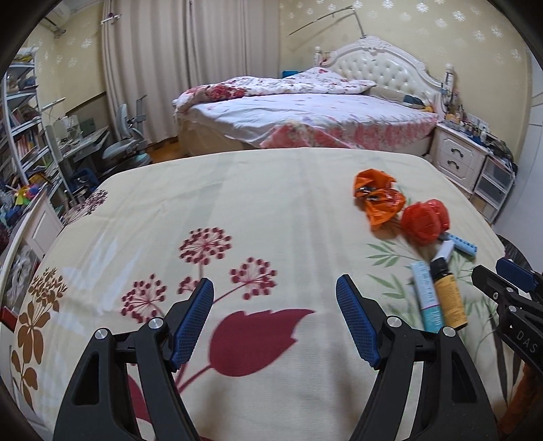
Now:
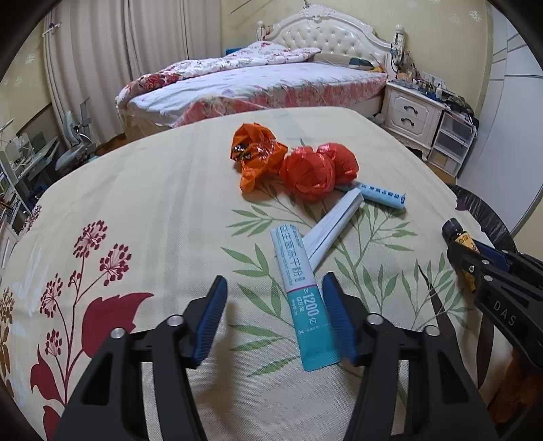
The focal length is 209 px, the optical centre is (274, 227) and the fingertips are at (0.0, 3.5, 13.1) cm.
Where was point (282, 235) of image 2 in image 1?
[420, 269]
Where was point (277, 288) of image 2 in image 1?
[412, 307]
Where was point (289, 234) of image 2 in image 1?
[424, 268]
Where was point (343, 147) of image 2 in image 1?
[442, 204]
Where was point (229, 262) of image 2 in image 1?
[377, 286]
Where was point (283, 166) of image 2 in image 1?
[405, 214]
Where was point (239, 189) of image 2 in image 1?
[368, 226]
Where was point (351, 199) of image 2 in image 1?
[450, 247]
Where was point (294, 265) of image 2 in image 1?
[428, 291]
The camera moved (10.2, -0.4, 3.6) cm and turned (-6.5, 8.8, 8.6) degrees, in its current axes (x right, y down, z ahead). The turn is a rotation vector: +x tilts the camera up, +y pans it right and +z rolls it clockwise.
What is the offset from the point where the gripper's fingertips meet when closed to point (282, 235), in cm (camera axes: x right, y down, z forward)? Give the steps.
Match in image 1: (420, 269)
Lens distortion: too large to triangulate
Estimated depth ≈ 13.9 cm
Right of the camera = (x - centre x) × depth / focal length = (282 - 274) × 13.9 / 209 = 0.5 cm
Down from the camera = (y - centre y) × depth / focal length = (235 - 227) × 13.9 / 209 = 0.5 cm
From the fingertips = (right, down, depth) - fingertips = (0.5, 0.5, 13.9) - (0.0, 3.5, 13.1) = (0.5, -3.0, 0.8) cm
Would the fingertips close on that exact spot? no
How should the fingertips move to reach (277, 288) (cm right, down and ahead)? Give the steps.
Match in image 1: (412, 307)
Lens distortion: too large to triangulate
Estimated depth ≈ 13.2 cm
Right of the camera = (x - centre x) × depth / focal length = (277 - 274) × 13.2 / 209 = 0.2 cm
Down from the camera = (y - centre y) × depth / focal length = (288 - 227) × 13.2 / 209 = 3.9 cm
From the fingertips = (right, down, depth) - fingertips = (0.2, 3.9, 13.2) - (0.0, 3.5, 13.1) = (0.2, 0.4, 0.1) cm
Would the fingertips close on that exact spot? yes
